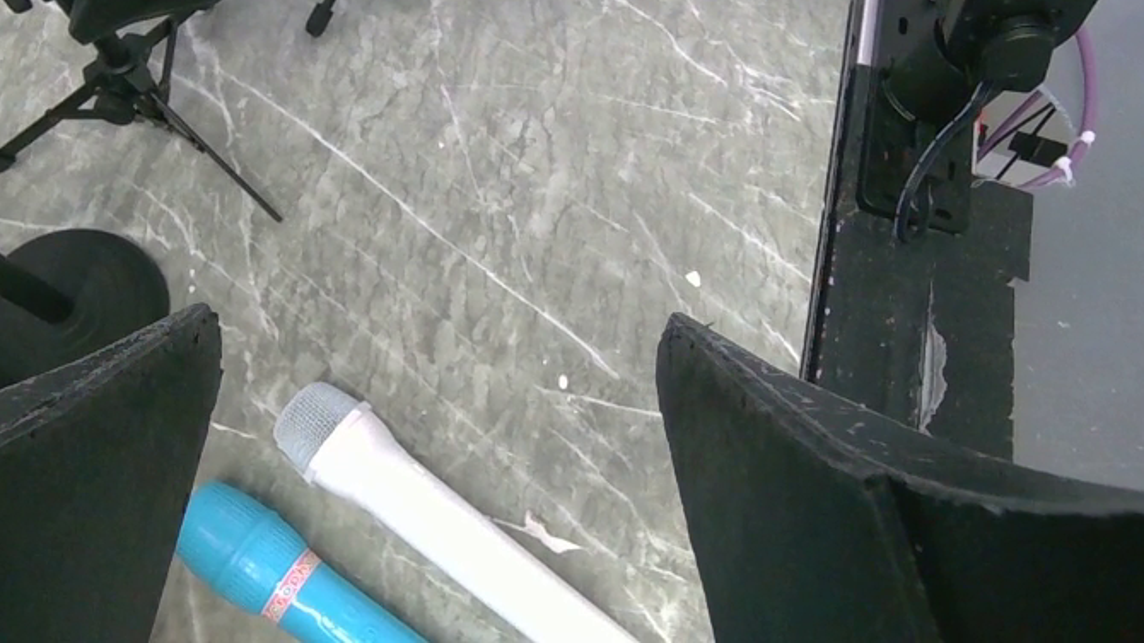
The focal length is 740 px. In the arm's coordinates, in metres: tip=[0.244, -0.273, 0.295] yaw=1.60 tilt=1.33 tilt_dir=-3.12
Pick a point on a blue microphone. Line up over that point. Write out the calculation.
Blue microphone: pixel (277, 575)
Spot straight below the gripper: (447, 485)
Offset right in the picture ≈ -0.079 m
Offset up in the picture ≈ -0.045 m
Picture right, in the arm's axes = (cos(yaw), sin(yaw)) = (cos(1.60), sin(1.60)) = (-0.029, 1.000)
Picture up, in the arm's axes = (-sin(yaw), cos(yaw)) = (-1.000, -0.029)
Move = offset right × picture right + offset up × picture up = -0.079 × (-0.029, 1.000) + (-0.045) × (-1.000, -0.029) = (0.047, -0.078) m
Goal = tip + move = (0.244, -0.273) + (0.047, -0.078) = (0.291, -0.351) m
Distance to move = √(0.047² + (-0.078)²) = 0.091 m
Lined up already (within 0.02 m)? 0.091 ≥ 0.02, so no
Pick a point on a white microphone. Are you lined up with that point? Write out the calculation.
White microphone: pixel (431, 507)
Spot straight below the gripper: (447, 485)
Offset right in the picture ≈ -0.007 m
Offset up in the picture ≈ -0.012 m
Picture right, in the arm's axes = (cos(yaw), sin(yaw)) = (cos(1.60), sin(1.60)) = (-0.029, 1.000)
Picture up, in the arm's axes = (-sin(yaw), cos(yaw)) = (-1.000, -0.029)
Move = offset right × picture right + offset up × picture up = -0.007 × (-0.029, 1.000) + (-0.012) × (-1.000, -0.029) = (0.012, -0.007) m
Goal = tip + move = (0.244, -0.273) + (0.012, -0.007) = (0.256, -0.280) m
Distance to move = √(0.012² + (-0.007)²) = 0.014 m
Lined up (within 0.02 m)? 0.014 < 0.02, so yes
